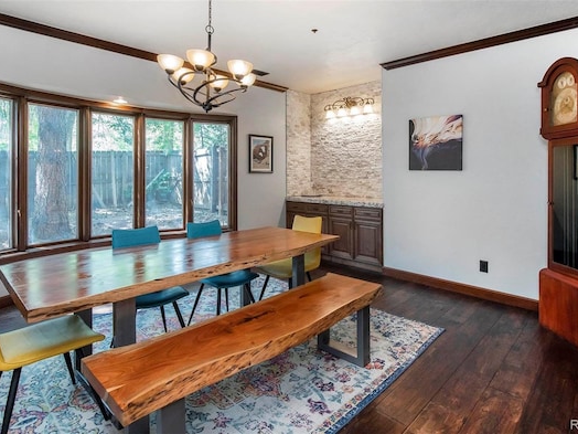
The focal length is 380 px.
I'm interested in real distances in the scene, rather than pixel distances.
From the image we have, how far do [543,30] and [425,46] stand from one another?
1086mm

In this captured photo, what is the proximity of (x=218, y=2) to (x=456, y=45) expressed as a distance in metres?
2.59

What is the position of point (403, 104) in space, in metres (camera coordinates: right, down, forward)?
(1.42, -1.40, 4.67)

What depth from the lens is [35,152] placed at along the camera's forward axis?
13.1ft

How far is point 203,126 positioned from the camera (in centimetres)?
533

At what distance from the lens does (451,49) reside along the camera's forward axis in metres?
4.14

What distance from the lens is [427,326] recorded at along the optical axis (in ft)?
10.9

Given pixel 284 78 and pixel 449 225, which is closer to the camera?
pixel 449 225

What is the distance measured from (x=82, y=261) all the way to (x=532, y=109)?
412 centimetres

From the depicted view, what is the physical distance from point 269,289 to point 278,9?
2.85m

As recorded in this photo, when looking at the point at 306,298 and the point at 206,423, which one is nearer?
the point at 206,423

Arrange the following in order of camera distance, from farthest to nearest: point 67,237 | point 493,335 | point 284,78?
point 284,78
point 67,237
point 493,335

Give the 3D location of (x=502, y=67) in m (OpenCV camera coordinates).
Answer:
(2.18, -1.52, 3.83)

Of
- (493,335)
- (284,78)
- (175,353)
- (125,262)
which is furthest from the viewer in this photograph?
(284,78)

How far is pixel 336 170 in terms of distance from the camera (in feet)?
20.2

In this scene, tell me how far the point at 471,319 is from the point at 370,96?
353 centimetres

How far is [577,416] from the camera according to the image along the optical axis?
6.79 feet

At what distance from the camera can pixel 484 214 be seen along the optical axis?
4031mm

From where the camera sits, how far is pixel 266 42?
3.98 m

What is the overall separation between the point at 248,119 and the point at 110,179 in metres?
2.11

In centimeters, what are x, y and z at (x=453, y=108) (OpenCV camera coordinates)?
(185, -121, 421)

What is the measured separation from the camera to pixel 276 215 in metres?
6.06

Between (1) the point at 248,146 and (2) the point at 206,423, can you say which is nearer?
(2) the point at 206,423
